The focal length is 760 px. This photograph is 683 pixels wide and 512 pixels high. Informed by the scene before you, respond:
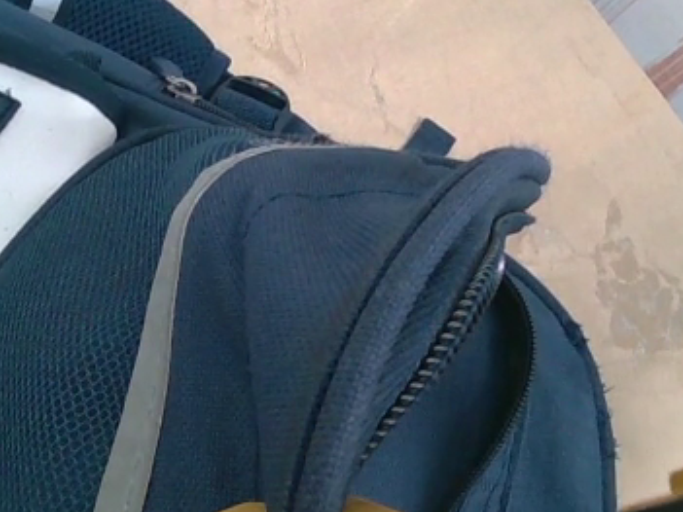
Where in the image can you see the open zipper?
(452, 339)

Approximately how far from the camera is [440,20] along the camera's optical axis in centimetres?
54.1

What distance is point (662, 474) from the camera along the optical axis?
17.36 inches

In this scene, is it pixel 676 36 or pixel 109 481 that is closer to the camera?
pixel 109 481

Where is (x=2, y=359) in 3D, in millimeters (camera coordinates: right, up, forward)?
(-73, -22, 158)

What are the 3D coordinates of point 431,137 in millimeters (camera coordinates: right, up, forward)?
(54, 72, 468)

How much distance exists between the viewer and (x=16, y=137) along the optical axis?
0.235 meters

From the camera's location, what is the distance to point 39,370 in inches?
6.06

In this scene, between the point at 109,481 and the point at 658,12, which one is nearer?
the point at 109,481

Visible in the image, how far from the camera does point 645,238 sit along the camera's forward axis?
539mm

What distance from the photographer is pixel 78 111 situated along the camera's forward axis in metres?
0.250

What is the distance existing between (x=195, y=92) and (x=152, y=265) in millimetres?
155

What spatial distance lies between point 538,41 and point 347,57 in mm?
192

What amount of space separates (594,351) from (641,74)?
0.970ft

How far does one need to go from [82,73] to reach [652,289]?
405mm

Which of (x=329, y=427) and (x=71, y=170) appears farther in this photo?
(x=71, y=170)

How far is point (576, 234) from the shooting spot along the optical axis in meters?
0.504

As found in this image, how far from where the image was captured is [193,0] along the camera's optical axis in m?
0.430
